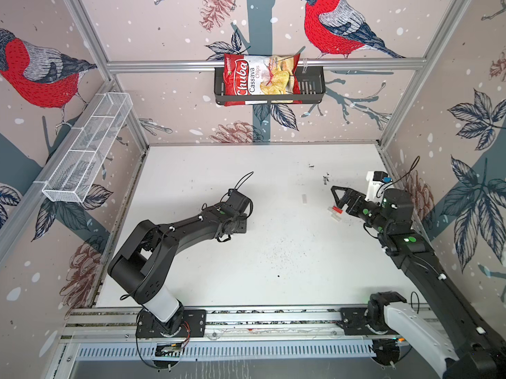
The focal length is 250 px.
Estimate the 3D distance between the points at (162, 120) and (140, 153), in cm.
22.8
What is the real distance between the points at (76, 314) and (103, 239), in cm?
24.6
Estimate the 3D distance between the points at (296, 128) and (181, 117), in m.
0.552
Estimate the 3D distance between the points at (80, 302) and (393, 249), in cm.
94.9
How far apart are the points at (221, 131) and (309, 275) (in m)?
0.746
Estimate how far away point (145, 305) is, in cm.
46.8
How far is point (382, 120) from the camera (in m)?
1.182
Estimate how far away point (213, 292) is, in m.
0.816
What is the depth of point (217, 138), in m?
1.255
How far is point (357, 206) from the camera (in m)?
0.698
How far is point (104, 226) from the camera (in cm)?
95.6
